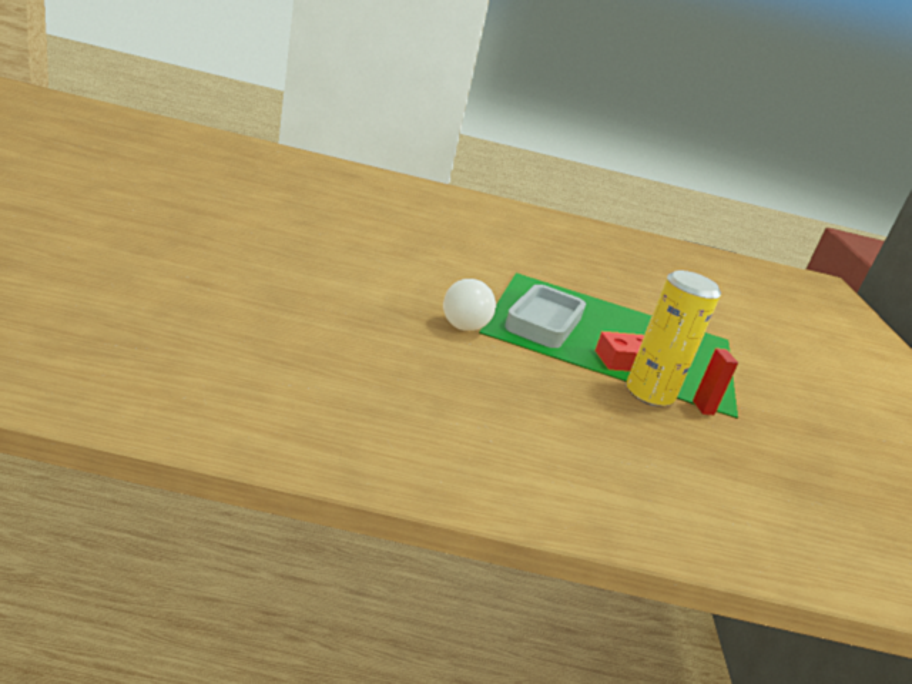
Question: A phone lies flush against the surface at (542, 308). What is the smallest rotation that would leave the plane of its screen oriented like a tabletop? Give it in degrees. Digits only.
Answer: 0

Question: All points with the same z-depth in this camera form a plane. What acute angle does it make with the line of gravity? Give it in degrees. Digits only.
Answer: 28

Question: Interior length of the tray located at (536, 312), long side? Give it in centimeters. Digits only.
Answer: 10.4

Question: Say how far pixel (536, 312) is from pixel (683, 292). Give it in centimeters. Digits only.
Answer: 22.0

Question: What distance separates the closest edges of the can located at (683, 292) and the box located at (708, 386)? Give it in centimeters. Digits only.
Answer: 2.2

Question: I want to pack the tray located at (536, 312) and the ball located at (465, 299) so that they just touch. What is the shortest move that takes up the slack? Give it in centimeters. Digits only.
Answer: 2.5

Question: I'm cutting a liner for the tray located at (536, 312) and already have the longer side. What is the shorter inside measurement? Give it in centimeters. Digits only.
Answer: 5.7

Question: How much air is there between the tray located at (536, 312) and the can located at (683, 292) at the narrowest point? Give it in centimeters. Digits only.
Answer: 8.7

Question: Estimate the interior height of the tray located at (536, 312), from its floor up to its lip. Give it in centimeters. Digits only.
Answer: 1.5

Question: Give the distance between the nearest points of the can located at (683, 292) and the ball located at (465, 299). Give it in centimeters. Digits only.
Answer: 15.9

